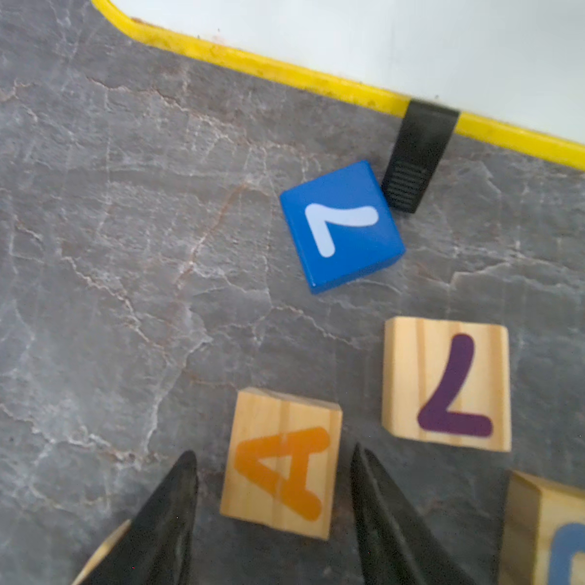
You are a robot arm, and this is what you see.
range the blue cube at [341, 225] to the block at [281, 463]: 2.5 in
